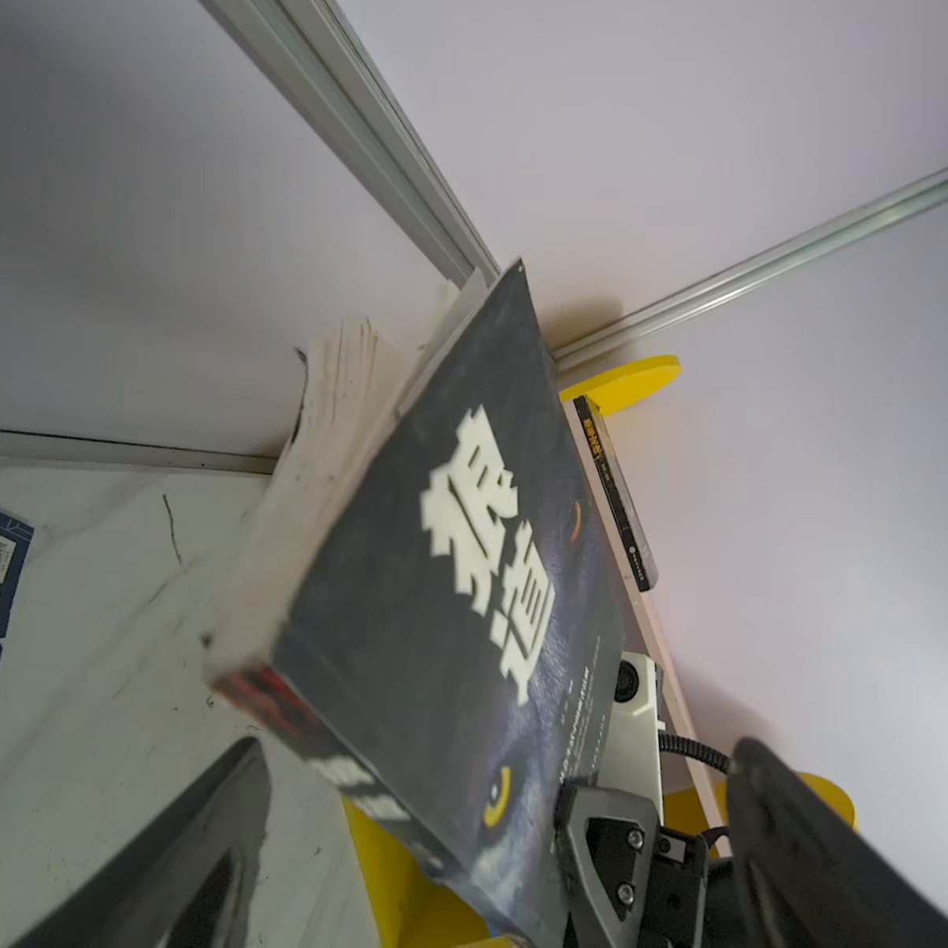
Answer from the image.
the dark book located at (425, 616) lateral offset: 2 cm to the left.
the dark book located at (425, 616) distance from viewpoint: 13 cm.
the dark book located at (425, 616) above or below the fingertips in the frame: Above.
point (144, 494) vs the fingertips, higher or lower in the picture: Higher.
